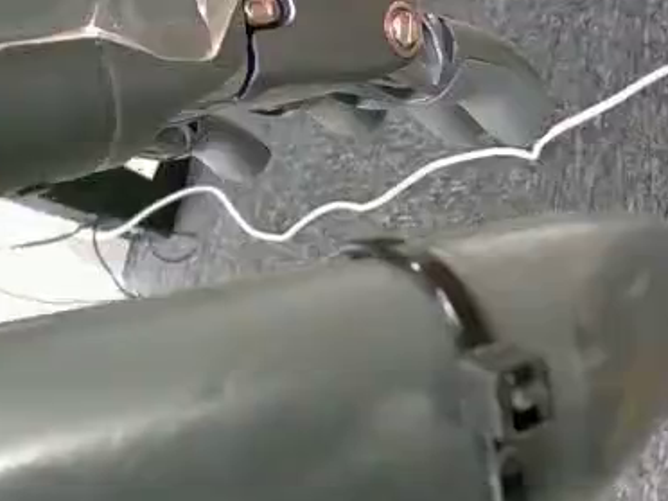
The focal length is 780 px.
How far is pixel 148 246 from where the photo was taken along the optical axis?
5.235 feet

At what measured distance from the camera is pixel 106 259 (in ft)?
5.354

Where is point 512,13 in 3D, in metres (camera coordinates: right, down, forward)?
(0.215, -0.283, 0.954)

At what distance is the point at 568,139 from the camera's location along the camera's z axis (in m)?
0.828

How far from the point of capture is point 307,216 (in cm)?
117.2

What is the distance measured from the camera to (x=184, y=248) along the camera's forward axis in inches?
57.83

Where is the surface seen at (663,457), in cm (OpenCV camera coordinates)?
(28.1, 17.6, 64.3)

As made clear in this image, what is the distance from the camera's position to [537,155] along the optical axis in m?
0.854

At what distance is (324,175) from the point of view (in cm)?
117.1

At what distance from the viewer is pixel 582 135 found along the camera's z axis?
0.812m

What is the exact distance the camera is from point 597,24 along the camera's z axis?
2.769 feet

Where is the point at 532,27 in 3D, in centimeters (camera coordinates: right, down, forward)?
(23.1, -25.7, 92.1)
